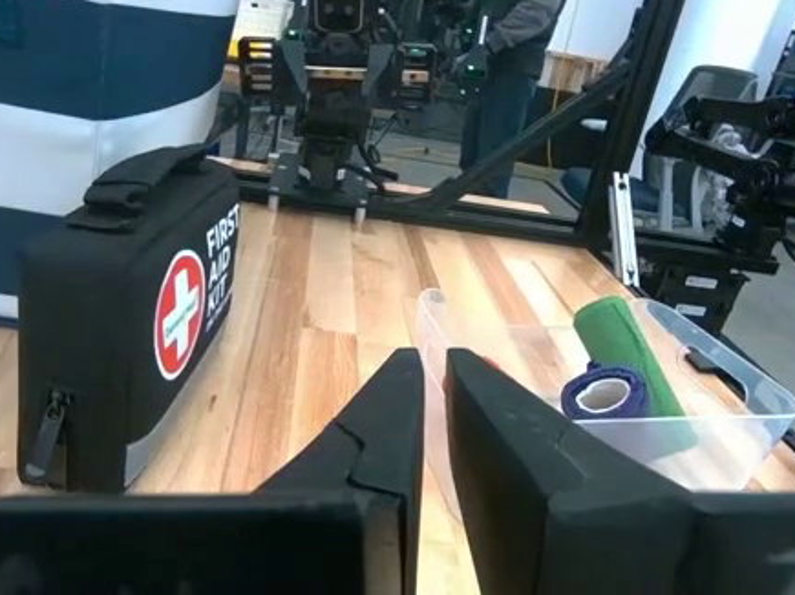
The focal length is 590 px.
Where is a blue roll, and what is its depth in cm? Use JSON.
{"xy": [604, 395], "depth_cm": 30.0}
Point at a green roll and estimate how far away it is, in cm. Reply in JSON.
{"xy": [614, 345], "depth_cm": 39.3}
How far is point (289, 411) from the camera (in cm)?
38.3
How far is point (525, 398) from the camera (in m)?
0.08
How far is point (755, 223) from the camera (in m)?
0.82
